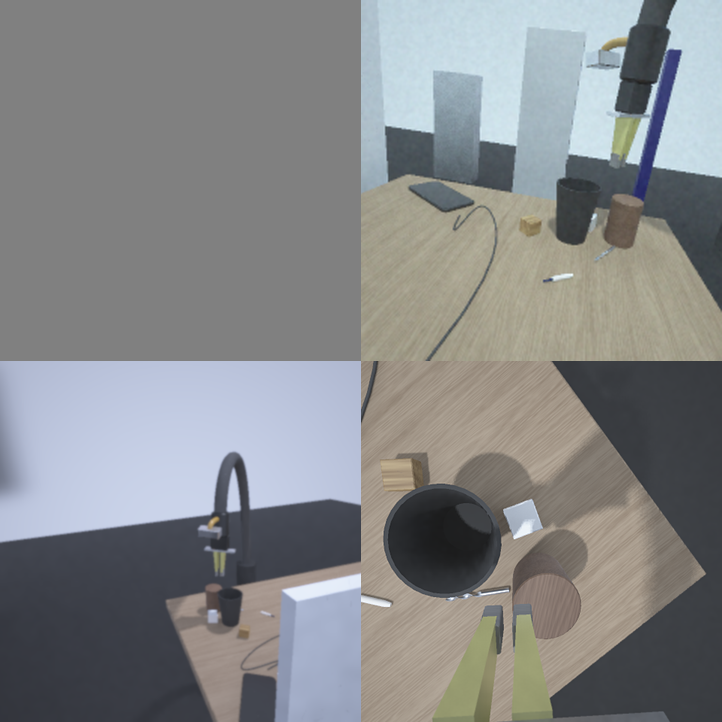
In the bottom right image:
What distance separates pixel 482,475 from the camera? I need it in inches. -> 11.1 inches
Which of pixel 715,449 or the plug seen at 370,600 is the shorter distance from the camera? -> the plug seen at 370,600
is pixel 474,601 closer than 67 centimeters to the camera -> yes
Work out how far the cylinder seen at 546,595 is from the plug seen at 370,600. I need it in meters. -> 0.191 meters
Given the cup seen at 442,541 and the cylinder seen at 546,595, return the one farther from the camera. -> the cup
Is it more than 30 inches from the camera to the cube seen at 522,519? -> no
